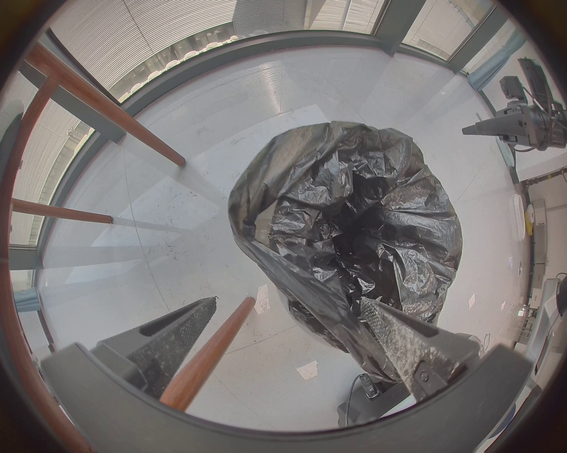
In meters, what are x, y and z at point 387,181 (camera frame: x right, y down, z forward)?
(0.098, -0.043, 0.125)

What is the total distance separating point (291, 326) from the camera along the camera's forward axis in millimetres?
350

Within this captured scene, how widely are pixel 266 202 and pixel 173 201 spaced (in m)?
0.385

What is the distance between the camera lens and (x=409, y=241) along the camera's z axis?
14.0 centimetres

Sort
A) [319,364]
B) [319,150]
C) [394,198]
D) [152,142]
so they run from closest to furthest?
1. [319,150]
2. [394,198]
3. [152,142]
4. [319,364]

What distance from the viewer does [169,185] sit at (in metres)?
0.368

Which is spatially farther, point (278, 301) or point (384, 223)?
point (278, 301)

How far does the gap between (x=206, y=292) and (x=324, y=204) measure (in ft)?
1.223

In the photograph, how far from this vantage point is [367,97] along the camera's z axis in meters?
0.423

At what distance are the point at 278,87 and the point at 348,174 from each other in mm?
521

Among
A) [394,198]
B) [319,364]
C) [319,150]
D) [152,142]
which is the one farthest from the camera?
[319,364]

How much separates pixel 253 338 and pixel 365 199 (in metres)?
0.410

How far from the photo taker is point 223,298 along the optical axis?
0.350m

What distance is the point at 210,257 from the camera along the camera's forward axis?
357mm

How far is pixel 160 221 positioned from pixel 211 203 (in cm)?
16.5

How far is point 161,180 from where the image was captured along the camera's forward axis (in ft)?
1.206

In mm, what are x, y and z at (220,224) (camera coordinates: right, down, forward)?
(-159, -3, 365)

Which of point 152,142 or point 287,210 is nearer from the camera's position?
point 287,210

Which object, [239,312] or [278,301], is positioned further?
[278,301]

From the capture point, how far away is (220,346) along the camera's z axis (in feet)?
0.500

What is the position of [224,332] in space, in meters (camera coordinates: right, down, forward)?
(-0.083, 0.150, 0.181)

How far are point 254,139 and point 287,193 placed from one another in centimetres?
35.3

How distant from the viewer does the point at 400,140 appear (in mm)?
118
